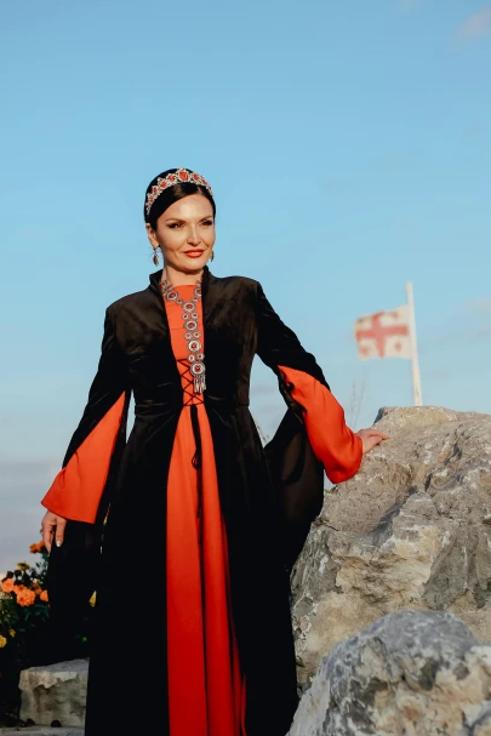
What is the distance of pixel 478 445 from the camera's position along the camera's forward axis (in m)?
3.74

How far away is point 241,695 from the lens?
331 cm

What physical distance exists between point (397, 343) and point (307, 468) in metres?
7.40

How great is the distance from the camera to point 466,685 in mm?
2092

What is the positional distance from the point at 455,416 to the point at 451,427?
341mm

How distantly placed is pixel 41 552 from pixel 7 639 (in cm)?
114

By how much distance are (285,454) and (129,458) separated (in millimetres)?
566

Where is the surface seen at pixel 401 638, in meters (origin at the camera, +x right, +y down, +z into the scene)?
(0.36, 0.62, 2.22)

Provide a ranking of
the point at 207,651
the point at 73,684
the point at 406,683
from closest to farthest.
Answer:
the point at 406,683 < the point at 207,651 < the point at 73,684

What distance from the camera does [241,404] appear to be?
3.52m

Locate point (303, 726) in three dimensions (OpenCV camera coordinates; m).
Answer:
(0.15, 0.94, 2.51)

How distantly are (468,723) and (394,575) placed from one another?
4.43 feet

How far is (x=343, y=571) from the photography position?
3471mm

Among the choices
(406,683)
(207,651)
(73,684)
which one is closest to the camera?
(406,683)

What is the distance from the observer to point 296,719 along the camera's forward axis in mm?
2595

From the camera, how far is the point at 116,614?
11.0ft

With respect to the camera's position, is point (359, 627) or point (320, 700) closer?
point (320, 700)

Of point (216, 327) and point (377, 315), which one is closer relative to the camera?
point (216, 327)

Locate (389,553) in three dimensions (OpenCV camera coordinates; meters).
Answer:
(0.51, 0.65, 3.41)

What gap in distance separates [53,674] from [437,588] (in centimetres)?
247

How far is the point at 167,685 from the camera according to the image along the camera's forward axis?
329 cm

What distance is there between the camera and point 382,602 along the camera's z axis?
3453 mm
